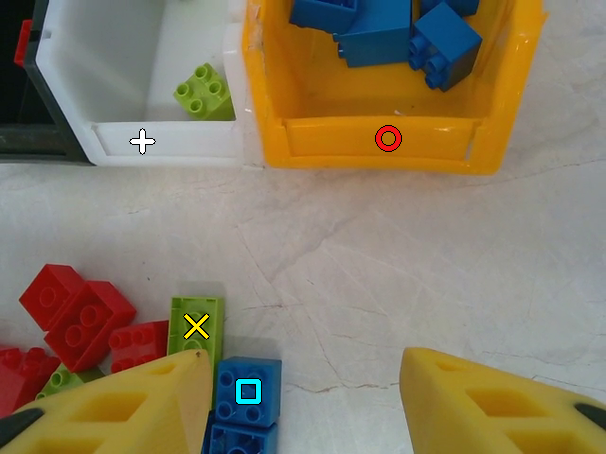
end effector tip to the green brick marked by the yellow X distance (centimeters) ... 15
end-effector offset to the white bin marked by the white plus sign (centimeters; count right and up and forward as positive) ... -9, 2, 15
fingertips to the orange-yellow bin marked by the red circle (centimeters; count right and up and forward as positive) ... 4, 3, 12
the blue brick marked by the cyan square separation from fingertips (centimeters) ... 12
